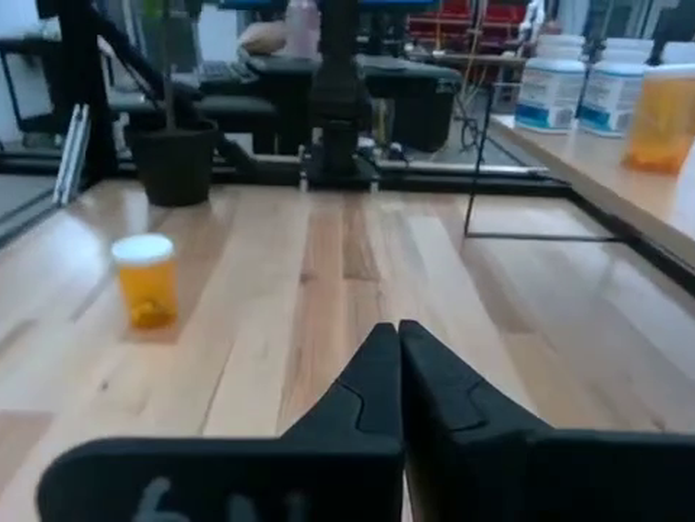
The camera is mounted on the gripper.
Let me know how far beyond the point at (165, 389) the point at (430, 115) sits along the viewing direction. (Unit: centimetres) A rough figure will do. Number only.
91

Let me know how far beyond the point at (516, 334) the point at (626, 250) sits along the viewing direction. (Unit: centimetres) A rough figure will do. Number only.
16

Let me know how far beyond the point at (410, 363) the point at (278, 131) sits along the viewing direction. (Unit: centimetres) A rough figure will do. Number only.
96

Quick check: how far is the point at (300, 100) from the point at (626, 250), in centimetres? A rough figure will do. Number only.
68

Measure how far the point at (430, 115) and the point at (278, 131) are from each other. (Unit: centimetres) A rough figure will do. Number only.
43

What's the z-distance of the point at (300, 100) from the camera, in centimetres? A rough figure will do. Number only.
98

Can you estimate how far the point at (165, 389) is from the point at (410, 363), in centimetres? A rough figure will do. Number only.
29

